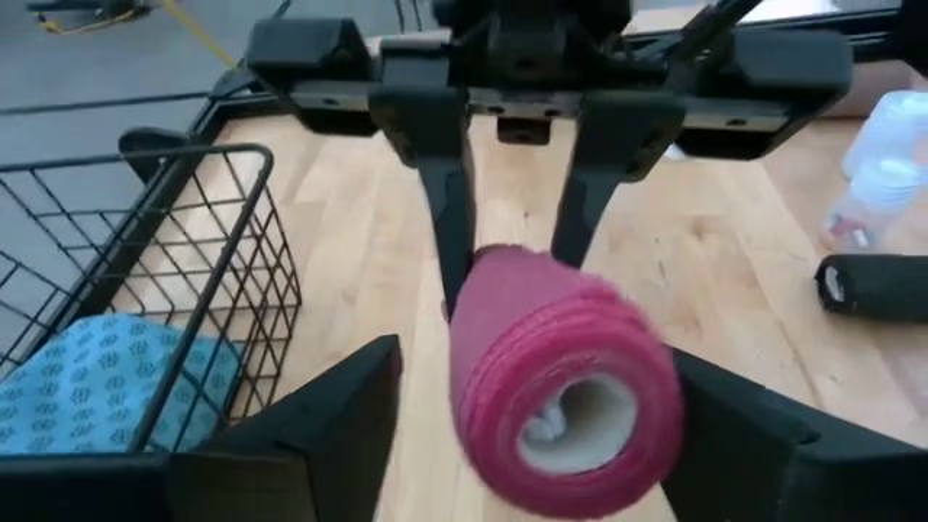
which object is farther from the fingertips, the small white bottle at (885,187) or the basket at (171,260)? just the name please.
The basket
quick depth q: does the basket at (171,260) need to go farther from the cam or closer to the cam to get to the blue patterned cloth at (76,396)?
Closer
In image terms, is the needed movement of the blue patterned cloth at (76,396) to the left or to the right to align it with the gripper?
Right
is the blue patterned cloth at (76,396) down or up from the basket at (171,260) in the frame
Down
